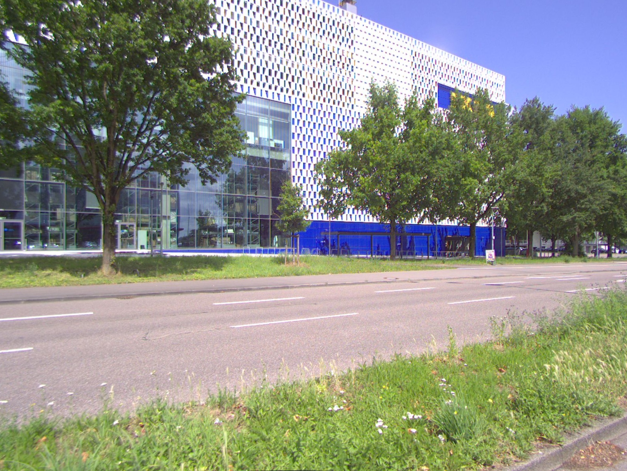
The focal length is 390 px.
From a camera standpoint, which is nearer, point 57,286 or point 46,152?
point 57,286

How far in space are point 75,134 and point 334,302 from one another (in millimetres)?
12871

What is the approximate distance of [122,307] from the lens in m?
9.31

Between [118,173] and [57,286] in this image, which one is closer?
[57,286]

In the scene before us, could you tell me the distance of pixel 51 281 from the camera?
14179 millimetres

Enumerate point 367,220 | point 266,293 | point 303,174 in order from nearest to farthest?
point 266,293, point 303,174, point 367,220

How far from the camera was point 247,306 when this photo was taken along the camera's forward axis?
9.35 m

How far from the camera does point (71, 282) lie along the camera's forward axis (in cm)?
1430

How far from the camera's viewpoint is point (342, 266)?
889 inches

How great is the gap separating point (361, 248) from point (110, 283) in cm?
3648

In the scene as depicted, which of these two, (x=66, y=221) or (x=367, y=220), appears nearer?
(x=66, y=221)

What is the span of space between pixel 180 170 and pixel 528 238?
42007 millimetres

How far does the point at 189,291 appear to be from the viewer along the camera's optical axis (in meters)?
13.4

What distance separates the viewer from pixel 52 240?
29.3 metres

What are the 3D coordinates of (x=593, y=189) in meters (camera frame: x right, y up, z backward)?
(30.07, 4.73, -43.22)

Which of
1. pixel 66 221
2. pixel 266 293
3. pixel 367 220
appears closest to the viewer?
pixel 266 293

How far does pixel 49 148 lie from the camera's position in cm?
1599

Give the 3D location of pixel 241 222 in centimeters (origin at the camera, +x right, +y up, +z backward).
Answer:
(-912, 154, -4865)

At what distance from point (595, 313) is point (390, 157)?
78.4 feet

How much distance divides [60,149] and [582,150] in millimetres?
50220

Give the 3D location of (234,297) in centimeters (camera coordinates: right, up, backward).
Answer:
(-245, -182, -1174)

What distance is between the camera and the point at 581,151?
44.8 meters

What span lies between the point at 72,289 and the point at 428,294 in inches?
447
